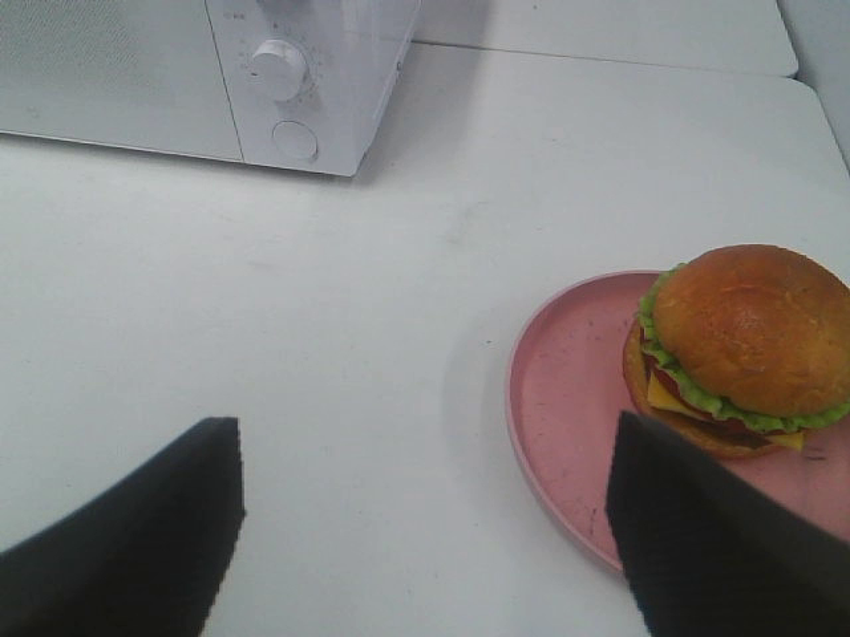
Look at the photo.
Given the gripper's current pointing direction, how far ahead of the fingertips is the pink plate near [573, 397] (inches)? Tell me briefly. Approx. 10.1 in.
Along the approach axis, how far is the burger near [744, 344] ahead of the jaws (inches)? Answer in a sentence. That'd be 7.5 in.
Does the end effector need a leftward or rightward shift to align with the pink plate near [573, 397]? Tell me briefly. Right for the pink plate near [573, 397].
